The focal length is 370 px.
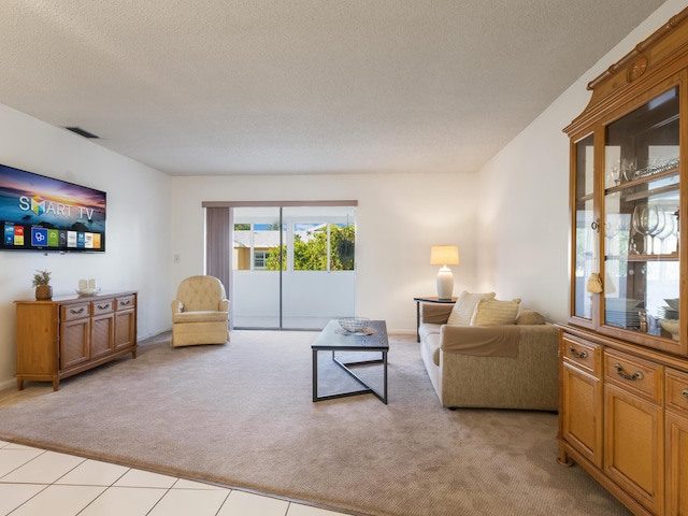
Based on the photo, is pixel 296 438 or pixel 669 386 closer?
pixel 669 386

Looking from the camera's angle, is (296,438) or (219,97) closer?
(296,438)

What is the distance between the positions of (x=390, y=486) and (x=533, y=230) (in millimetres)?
2783

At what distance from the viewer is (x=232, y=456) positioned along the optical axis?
2.22m

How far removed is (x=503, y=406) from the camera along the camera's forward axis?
286cm

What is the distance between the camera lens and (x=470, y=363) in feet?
9.36

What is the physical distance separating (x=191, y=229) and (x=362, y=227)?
2865 millimetres

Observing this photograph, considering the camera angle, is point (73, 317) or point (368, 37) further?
point (73, 317)

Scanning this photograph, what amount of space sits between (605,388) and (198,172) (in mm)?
5826

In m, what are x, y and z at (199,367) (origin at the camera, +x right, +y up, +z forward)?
(-1.59, -1.20, 4.07)

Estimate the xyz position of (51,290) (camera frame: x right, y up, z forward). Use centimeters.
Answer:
(-270, -30, 342)

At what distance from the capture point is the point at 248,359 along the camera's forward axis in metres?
4.39

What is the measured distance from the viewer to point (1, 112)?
331 centimetres

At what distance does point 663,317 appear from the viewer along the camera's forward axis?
1.56 m

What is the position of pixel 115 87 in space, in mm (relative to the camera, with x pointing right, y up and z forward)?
(-1821, 1358, 2949)

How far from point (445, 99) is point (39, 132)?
3935mm

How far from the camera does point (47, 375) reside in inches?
131

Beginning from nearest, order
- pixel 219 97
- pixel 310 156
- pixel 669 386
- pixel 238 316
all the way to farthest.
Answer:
1. pixel 669 386
2. pixel 219 97
3. pixel 310 156
4. pixel 238 316

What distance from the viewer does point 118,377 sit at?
3.71 metres

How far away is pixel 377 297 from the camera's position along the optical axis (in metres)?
5.96

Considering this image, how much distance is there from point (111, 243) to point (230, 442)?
11.6 ft

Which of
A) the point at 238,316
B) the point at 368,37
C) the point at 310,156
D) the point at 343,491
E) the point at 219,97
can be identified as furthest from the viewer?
the point at 238,316

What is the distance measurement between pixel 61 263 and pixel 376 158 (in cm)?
388
